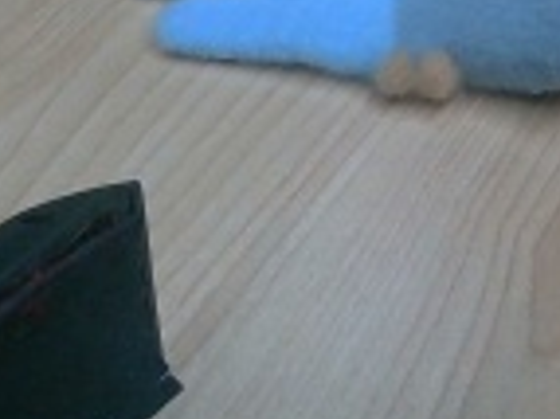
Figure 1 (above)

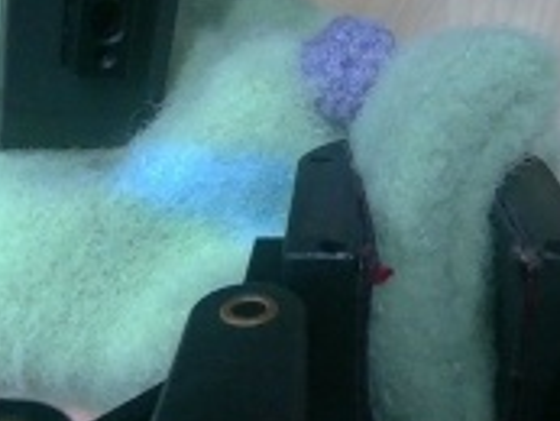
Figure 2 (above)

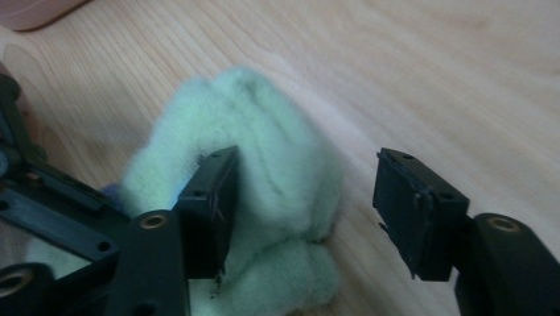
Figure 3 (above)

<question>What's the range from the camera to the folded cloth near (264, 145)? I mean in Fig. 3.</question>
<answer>0.092 m</answer>
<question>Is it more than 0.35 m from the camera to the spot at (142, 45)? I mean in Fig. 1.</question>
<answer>No</answer>
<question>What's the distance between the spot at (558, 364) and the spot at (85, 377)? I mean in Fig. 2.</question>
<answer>0.059 m</answer>
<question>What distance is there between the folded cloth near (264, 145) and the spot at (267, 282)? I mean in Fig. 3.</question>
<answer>0.042 m</answer>
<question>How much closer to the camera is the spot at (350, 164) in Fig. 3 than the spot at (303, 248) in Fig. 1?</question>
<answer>0.035 m</answer>
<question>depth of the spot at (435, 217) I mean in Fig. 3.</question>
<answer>0.067 m</answer>
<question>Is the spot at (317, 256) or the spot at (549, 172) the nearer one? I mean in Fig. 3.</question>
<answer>The spot at (317, 256)</answer>
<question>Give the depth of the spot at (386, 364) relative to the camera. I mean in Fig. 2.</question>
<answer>0.080 m</answer>
